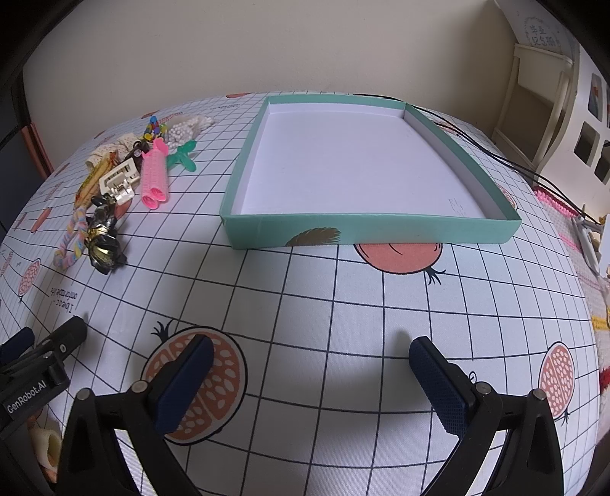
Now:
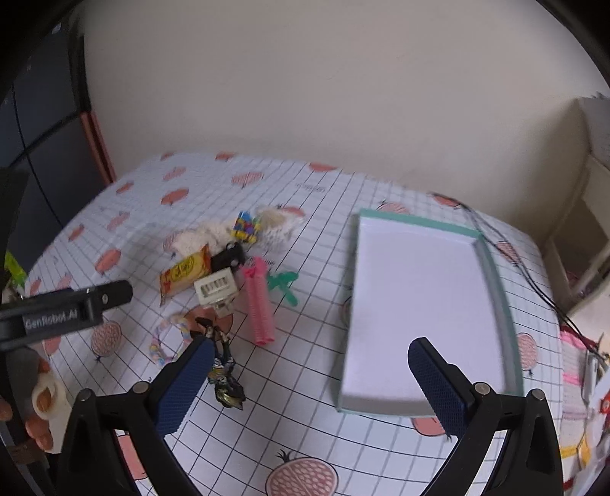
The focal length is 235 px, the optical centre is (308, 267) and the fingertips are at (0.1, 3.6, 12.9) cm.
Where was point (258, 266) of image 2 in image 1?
[157, 145]
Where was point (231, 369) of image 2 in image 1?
[112, 228]
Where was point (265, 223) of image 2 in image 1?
[172, 123]
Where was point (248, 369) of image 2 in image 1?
[136, 236]
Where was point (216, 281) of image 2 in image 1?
[118, 171]
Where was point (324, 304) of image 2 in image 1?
[225, 163]
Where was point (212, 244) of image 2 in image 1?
[122, 151]
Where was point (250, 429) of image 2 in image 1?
[126, 301]
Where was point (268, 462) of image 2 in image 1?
[142, 346]
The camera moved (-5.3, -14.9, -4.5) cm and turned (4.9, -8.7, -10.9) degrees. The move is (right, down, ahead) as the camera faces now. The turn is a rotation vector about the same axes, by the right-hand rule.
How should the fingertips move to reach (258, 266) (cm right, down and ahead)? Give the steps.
Same point in image 1: (157, 145)
Lens distortion: too large to triangulate
Estimated depth ≈ 28.7 cm
Right of the camera = (x - centre x) · depth / focal length = (258 - 308) · 28.7 / 235 = -6.1 cm
Down from the camera = (y - centre y) · depth / focal length = (266 - 267) · 28.7 / 235 = -0.1 cm
From the fingertips = (right, down, depth) - fingertips = (-6.1, -0.1, 28.7) - (0.1, 3.6, 12.9) = (-6.2, -3.7, 15.8) cm
If I closed now, would that point be between the fingertips? no
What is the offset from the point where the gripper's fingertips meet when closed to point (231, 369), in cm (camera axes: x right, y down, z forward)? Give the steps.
Same point in image 1: (112, 228)
Lens distortion: too large to triangulate
Estimated depth ≈ 22.1 cm
Right of the camera ≈ -8.0 cm
Down from the camera ≈ 10.7 cm
From the fingertips = (right, down, depth) - fingertips = (-8.0, 10.7, 22.1) - (0.1, 3.6, 12.9) = (-8.1, 7.1, 9.2) cm
If I closed now, would that point be between the fingertips? no
